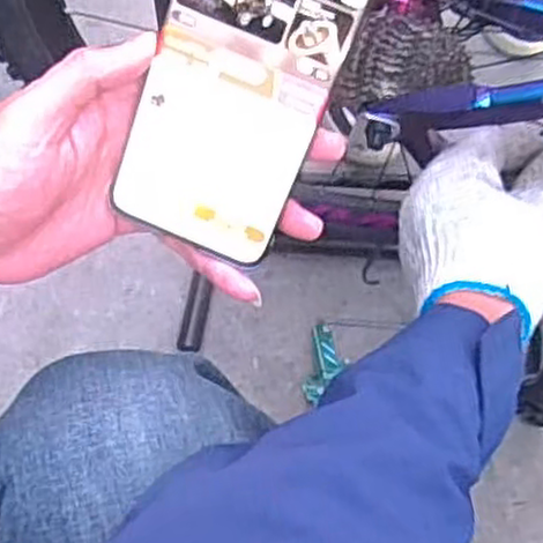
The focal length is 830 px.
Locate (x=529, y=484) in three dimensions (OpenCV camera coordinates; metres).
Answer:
(0.258, 0.212, 0.857)

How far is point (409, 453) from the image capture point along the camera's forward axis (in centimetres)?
33.8

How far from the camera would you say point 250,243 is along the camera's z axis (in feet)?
1.20

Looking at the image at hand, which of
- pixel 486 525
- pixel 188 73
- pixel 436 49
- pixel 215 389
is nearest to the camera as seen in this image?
pixel 188 73

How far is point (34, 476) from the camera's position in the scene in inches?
13.44

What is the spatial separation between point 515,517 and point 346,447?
59.2cm

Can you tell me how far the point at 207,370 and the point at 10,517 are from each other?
0.11 meters

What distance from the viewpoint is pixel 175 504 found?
0.995 feet

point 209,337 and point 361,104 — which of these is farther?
point 209,337

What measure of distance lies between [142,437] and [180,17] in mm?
170

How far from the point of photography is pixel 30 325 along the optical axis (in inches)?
34.22

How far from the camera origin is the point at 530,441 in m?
0.86

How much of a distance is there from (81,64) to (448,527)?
23.5 centimetres

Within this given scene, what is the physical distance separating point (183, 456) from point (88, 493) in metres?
0.04

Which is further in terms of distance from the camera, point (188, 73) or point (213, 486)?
point (188, 73)

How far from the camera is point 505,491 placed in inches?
33.61

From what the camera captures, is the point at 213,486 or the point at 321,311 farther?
the point at 321,311

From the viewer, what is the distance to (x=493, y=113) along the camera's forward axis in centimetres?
53.6

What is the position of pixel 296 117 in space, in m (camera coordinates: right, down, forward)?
(0.010, -0.062, 0.335)

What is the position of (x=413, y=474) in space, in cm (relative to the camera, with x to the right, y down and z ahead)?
(5.6, 8.0, 33.6)

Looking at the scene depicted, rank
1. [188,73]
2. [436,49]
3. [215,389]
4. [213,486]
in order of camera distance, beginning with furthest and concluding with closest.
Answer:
1. [436,49]
2. [215,389]
3. [188,73]
4. [213,486]

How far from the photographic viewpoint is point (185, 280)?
0.88 metres

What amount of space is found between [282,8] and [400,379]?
6.45 inches
